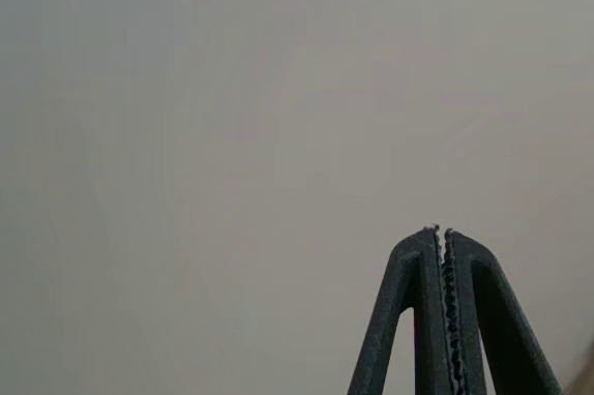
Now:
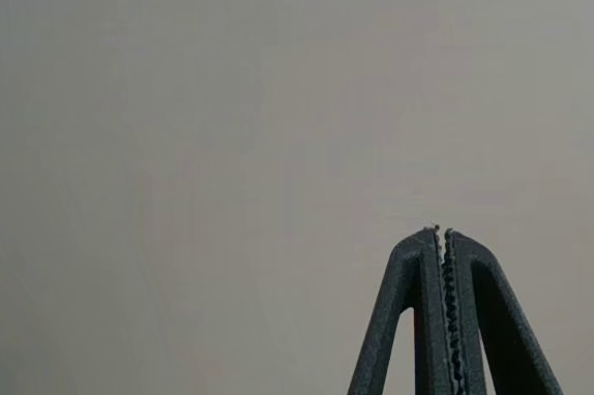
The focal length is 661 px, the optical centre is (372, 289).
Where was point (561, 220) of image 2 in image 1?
[478, 140]
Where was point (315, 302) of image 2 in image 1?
[222, 233]
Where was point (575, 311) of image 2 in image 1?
[493, 229]
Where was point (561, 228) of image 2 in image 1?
[478, 147]
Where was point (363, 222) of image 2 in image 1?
[267, 149]
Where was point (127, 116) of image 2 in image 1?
out of view
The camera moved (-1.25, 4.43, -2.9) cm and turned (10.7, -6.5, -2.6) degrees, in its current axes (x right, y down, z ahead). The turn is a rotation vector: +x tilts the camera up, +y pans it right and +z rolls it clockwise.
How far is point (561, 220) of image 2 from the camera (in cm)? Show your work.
Same point in image 1: (478, 140)
Lens distortion: small
With the camera's turn undone = (478, 140) rotated by (-10.7, 6.5, 2.6) degrees = (557, 270)
Shift in y = 270 − 220 = 50 px
Pixels from centre = 270 − 289 = -19 px
Depth = (focal length × move down − pixels from centre × move ahead) / shift = (661 × 4.43 − (-19) × (-2.9)) / 50 = (2928.23 − 55.1) / 50 = 2873.13 / 50 = 57.5 cm
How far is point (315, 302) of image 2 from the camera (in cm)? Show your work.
Same point in image 1: (222, 233)
Lens distortion: small
With the camera's turn undone = (222, 233) rotated by (-10.7, 6.5, 2.6) degrees = (299, 352)
Shift in y = 352 − 302 = 50 px
Pixels from centre = 352 − 289 = 63 px
Depth = (focal length × move down − pixels from centre × move ahead) / shift = (661 × 4.43 − 63 × (-2.9)) / 50 = (2928.23 − (-182.7)) / 50 = 3110.93 / 50 = 62.2 cm
